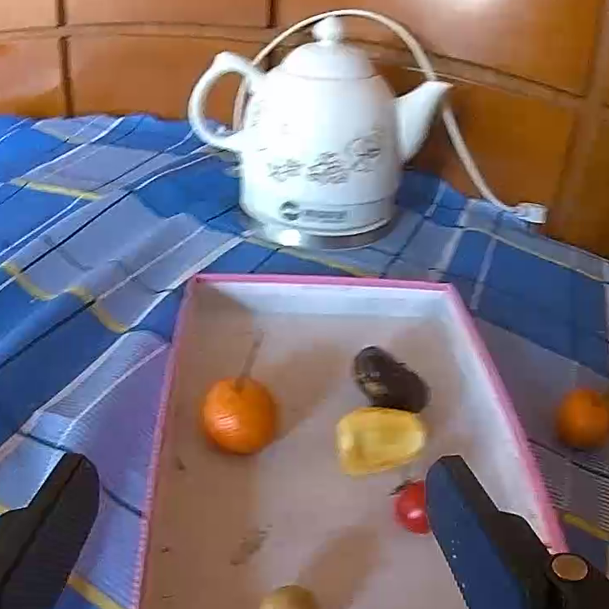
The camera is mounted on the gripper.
Operator: Moving your eyes upward from the bottom of the picture, which do you hit first: the orange fruit near (238, 415) or the white electric kettle?
(A) the orange fruit
(B) the white electric kettle
Robot: (A)
Operator: When handing tools across in bottom-to-top image order, which of the dark fruit near (391, 385) or the white electric kettle passes over last?
(A) the dark fruit
(B) the white electric kettle
Robot: (B)
Operator: To widen the gap between the orange fruit near (238, 415) and the dark fruit near (391, 385) by nudging only the dark fruit near (391, 385), which side of the dark fruit near (391, 385) do you touch, right or left, in the camera's view?
(A) left
(B) right
Robot: (A)
Operator: To drag the dark fruit near (391, 385) away from the orange fruit near (238, 415), should I pull it rightward in the picture?
(A) yes
(B) no
Robot: (A)
